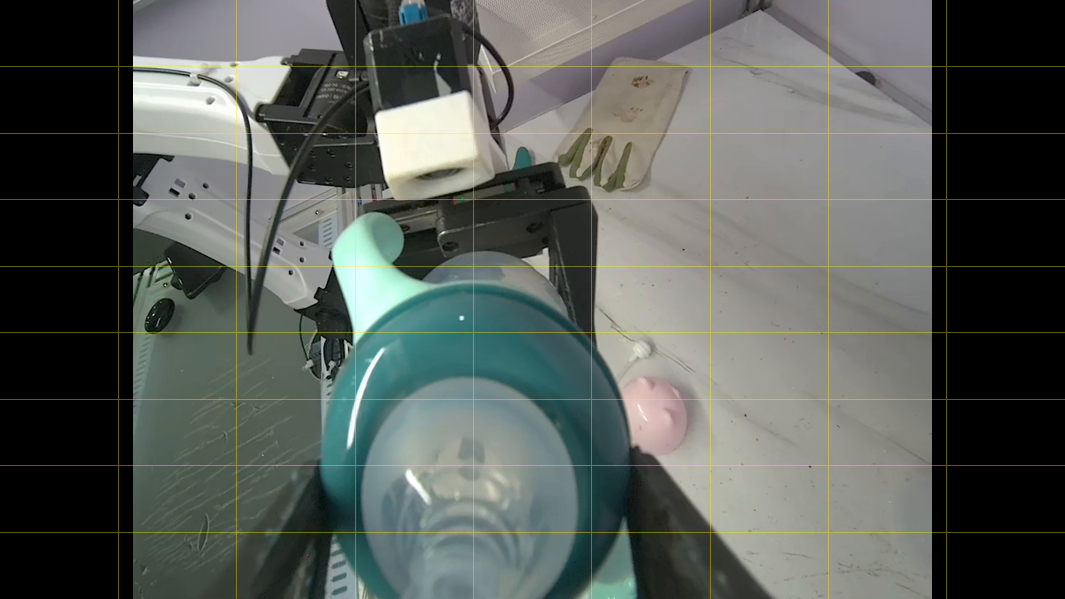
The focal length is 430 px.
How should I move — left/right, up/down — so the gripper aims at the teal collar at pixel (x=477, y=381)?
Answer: right: 0.0 cm, then up: 3.2 cm
